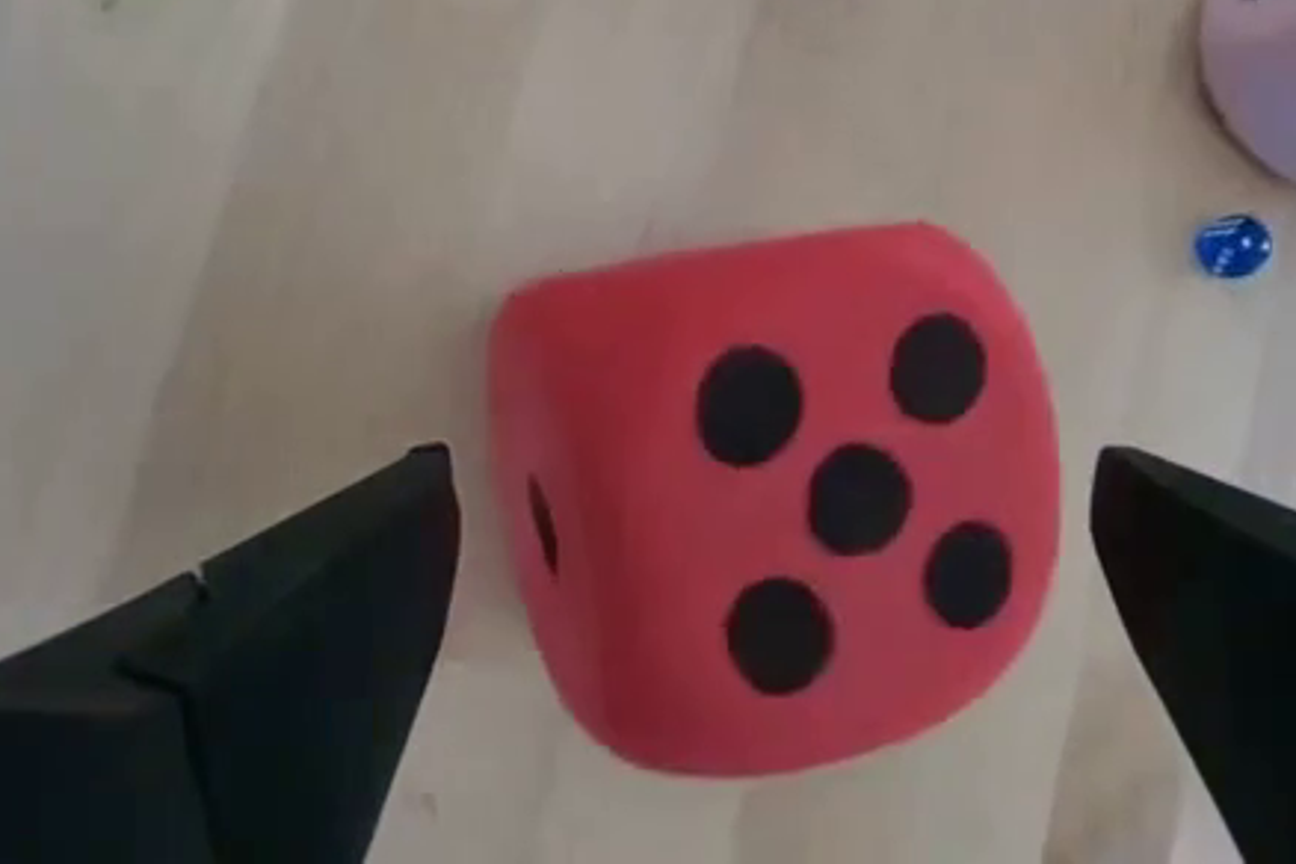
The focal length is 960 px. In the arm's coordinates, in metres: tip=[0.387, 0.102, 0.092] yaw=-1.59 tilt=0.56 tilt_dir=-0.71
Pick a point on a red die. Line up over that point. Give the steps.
Red die: pixel (726, 466)
Going straight down, the gripper lands at: (723, 472)
Gap right in the image ≈ 0.001 m
Gap up in the image ≈ 0.001 m
Image right, in the arm's axes = (cos(yaw), sin(yaw)) = (cos(-1.59), sin(-1.59)) = (-0.019, -1.000)
Image up, in the arm's axes = (-sin(yaw), cos(yaw)) = (1.000, -0.019)
Move = gap right * image right + gap up * image up = 0.001 * (-0.019, -1.000) + 0.001 * (1.000, -0.019) = (0.001, -0.001) m
Target = tip + move = (0.387, 0.102) + (0.001, -0.001) = (0.388, 0.101) m
Distance to move = sqrt(0.001^2 + (-0.001)^2) = 0.001 m
Already lined up (within 0.02 m)? 0.001 < 0.02, so yes
